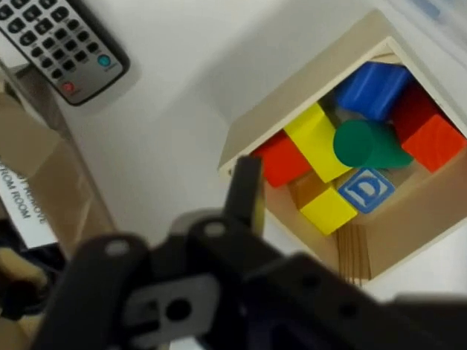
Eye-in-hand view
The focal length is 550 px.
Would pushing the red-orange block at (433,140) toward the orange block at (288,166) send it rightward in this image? no
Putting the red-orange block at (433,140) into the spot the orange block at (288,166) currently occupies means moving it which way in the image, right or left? left
